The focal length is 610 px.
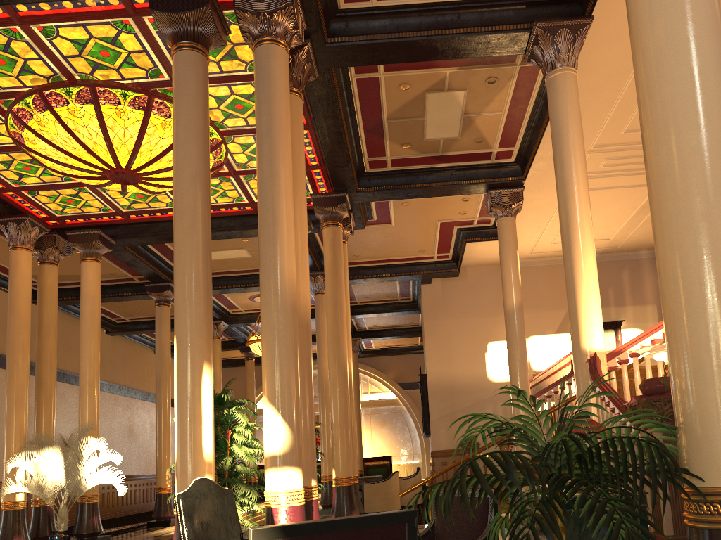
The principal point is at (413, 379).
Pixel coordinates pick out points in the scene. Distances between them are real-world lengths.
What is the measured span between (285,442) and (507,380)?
11.5 metres

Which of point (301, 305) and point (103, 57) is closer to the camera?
point (301, 305)

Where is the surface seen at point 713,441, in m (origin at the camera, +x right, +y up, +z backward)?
(1.09, -0.22, -2.19)

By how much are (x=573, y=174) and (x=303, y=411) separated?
154 inches

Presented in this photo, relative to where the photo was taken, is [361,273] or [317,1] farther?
[361,273]

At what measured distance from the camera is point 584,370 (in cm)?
650

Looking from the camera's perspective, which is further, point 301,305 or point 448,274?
point 448,274

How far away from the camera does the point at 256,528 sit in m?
2.03

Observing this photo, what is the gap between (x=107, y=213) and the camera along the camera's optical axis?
38.1 ft

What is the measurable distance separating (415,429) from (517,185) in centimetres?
1741

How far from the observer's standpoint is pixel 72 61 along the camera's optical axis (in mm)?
7400

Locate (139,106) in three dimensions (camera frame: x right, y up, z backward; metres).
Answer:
(-3.59, 3.59, -8.05)

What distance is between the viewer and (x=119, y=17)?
669 cm

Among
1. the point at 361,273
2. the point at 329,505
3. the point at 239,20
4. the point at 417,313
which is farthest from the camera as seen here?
the point at 417,313

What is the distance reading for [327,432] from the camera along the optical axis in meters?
14.6

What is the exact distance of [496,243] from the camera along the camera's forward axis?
49.9ft

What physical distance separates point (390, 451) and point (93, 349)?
17.0 meters

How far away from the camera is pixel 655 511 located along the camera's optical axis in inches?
186

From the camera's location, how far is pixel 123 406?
2071 centimetres

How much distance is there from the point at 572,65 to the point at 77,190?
8463 mm

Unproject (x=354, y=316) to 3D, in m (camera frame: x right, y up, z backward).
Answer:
(-1.78, 2.04, -19.80)

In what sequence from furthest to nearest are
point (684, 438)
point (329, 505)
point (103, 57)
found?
point (329, 505)
point (103, 57)
point (684, 438)

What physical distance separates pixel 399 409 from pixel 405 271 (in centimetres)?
1234
